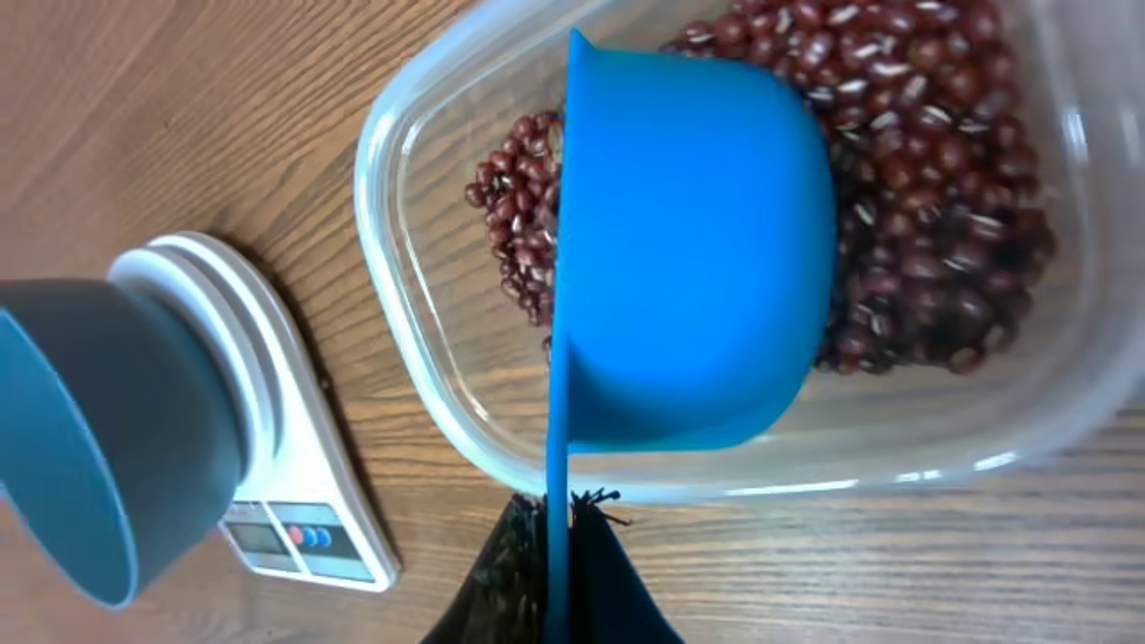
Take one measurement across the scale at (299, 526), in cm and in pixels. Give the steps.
Actual size ≈ 21.9 cm
Opposite edges: (171, 234), (330, 584)
Size in pixels = √((330 - 171)² + (584 - 234)²) = 384 px
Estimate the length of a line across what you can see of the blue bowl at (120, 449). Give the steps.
Actual size ≈ 15.4 cm
Opposite edges: (120, 288), (120, 607)
Size in pixels = 607 - 288 = 319 px
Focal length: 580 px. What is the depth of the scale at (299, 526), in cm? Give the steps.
Depth = focal length · actual size / size in pixels = 580 · 21.9 / 384 = 33.1 cm
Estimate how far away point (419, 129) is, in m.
0.15
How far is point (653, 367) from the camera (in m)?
0.10
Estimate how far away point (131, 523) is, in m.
0.23
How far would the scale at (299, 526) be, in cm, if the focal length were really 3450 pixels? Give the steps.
Depth = focal length · actual size / size in pixels = 3450 · 21.9 / 384 = 196.8 cm
